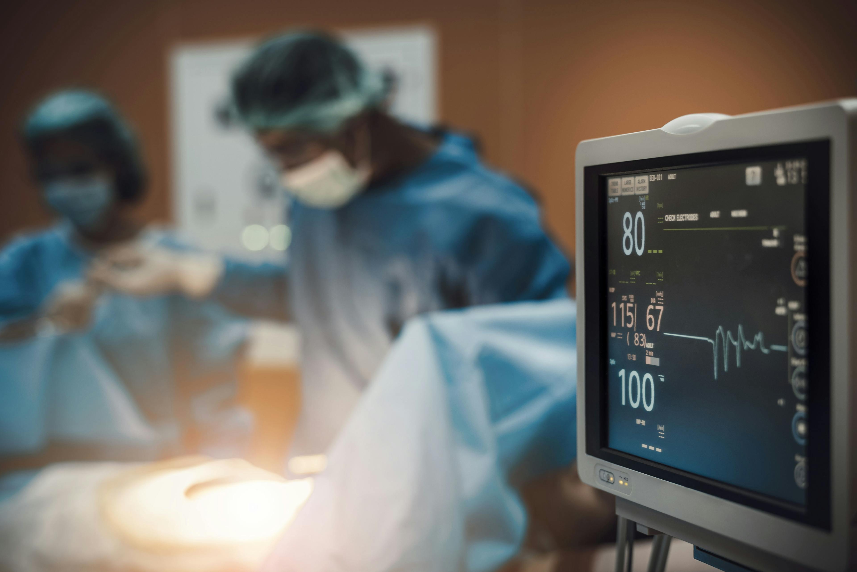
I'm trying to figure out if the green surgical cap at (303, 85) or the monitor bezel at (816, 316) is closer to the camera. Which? the monitor bezel
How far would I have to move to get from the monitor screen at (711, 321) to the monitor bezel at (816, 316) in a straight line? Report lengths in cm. roughly 7.9 cm
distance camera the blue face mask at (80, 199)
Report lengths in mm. roughly 1533 mm
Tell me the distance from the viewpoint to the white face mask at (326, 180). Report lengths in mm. roughly 1313 mm
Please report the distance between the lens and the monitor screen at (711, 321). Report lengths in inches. roughly 26.2 in
